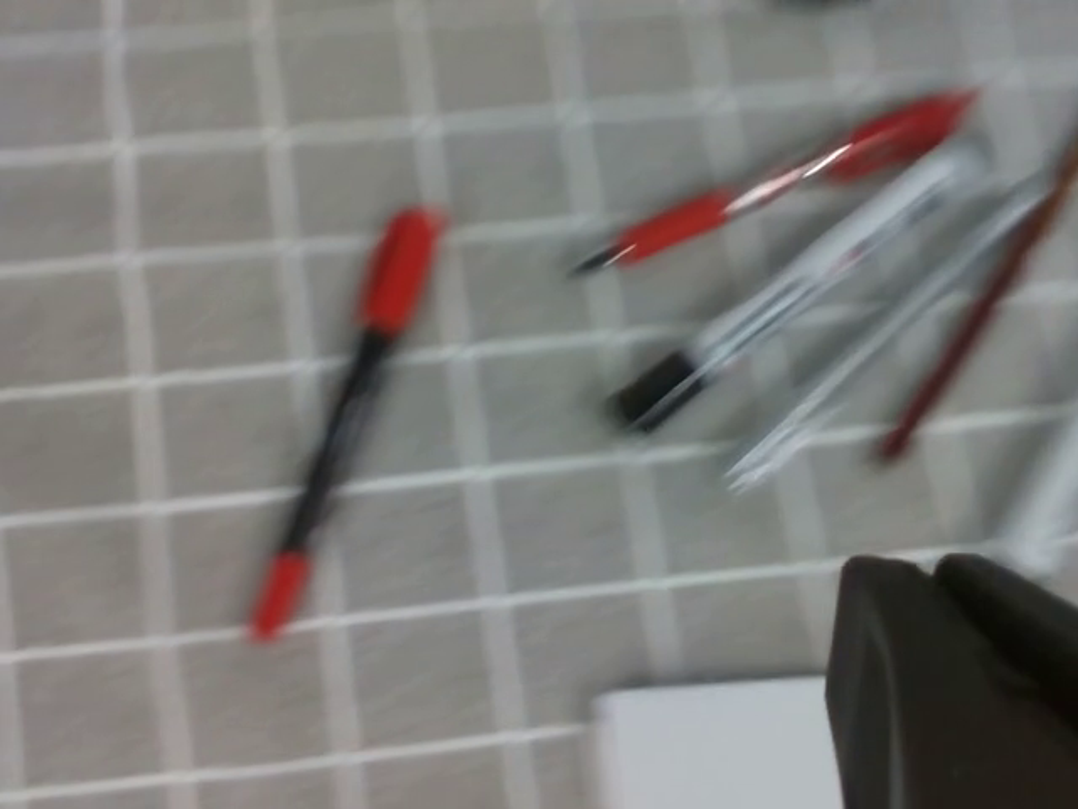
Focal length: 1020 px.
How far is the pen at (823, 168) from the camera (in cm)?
34.2
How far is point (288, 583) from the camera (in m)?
0.296
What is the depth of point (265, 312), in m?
0.320
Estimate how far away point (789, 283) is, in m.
0.313
